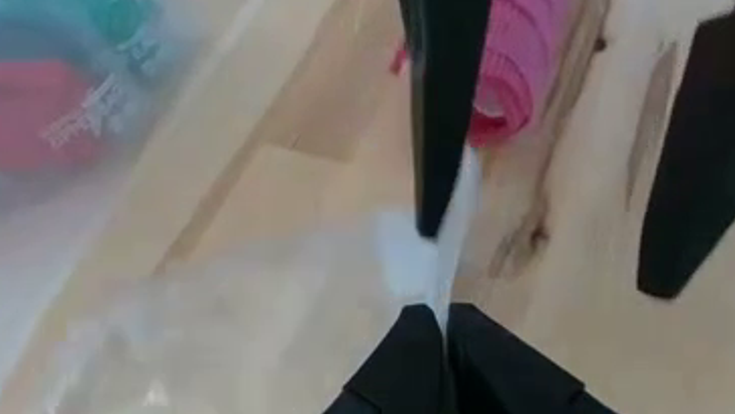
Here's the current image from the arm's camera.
* **the surface at (433, 160) depth (inches):** 5.5
* **the surface at (552, 388)-the surface at (566, 297) closer to camera:** surface at (552, 388)
* **sensor-to-surface at (190, 65) distance (inches):** 13.1
* **point-to-point distance the surface at (37, 1)–the surface at (384, 47) (inches):** 6.1
* **nearer the camera, the surface at (384, 47) or the surface at (633, 225):** surface at (633, 225)
